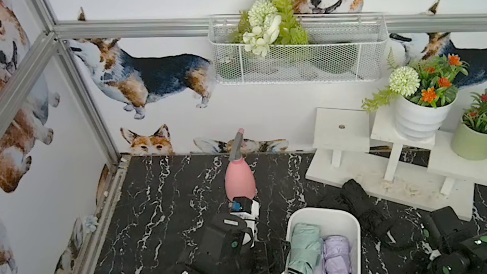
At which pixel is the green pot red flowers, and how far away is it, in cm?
(477, 133), 93.1 cm
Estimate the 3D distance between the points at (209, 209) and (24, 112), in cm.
48.7
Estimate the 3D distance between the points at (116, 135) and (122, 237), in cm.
34.4
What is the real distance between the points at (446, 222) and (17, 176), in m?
0.85
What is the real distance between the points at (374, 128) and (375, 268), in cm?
34.8
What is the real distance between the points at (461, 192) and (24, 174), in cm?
108.6
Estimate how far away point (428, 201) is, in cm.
111.0
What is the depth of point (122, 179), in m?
1.21
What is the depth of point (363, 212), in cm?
104.3
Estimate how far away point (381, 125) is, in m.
0.99
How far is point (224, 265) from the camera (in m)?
0.66
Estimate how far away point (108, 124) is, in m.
1.19
